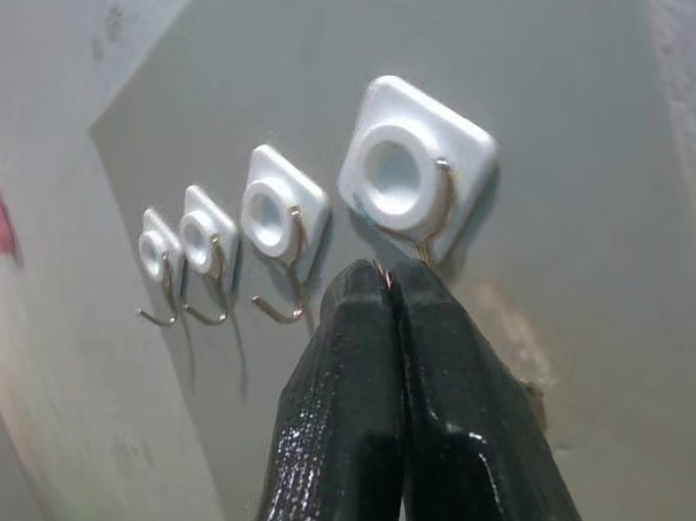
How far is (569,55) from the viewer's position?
0.089m

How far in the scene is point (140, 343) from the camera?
34.1 centimetres

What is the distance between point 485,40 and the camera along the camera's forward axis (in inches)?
3.97

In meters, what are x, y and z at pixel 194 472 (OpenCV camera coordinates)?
(-0.110, 0.153, 0.334)

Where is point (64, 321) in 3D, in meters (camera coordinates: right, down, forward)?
(-0.316, 0.069, 0.518)

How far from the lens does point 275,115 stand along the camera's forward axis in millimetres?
158

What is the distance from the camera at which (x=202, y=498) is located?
1.108 ft

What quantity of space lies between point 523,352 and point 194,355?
0.205 metres

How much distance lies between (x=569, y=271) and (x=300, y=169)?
0.092m

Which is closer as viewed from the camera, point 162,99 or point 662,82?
point 662,82

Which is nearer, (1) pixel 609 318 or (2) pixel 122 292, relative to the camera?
(1) pixel 609 318

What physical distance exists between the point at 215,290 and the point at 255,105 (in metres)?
0.098

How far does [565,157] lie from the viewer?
0.310 feet

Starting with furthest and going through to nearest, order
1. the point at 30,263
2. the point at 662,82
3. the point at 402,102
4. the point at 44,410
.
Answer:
the point at 44,410
the point at 30,263
the point at 402,102
the point at 662,82

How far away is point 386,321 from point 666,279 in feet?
0.190

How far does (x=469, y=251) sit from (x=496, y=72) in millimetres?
42

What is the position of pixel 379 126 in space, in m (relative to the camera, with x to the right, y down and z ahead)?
(0.008, -0.034, 0.118)

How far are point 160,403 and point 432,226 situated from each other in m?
0.303

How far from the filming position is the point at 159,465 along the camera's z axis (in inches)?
15.87

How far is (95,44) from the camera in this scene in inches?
9.86

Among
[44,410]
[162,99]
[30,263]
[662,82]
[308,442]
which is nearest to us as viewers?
[308,442]

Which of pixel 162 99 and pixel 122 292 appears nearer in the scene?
pixel 162 99

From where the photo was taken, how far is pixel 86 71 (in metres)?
0.271
